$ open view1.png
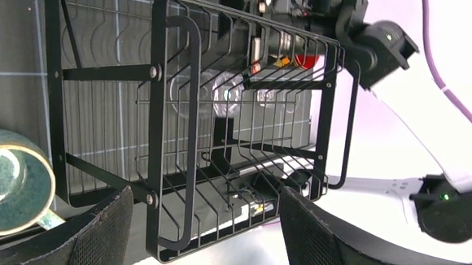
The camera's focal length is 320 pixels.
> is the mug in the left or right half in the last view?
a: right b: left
b
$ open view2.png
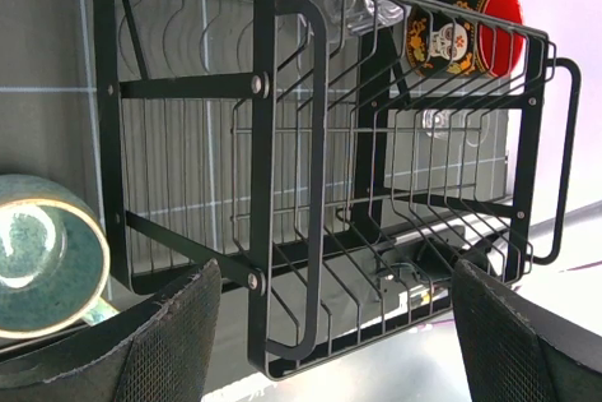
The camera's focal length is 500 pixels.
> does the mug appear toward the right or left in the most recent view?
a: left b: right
a
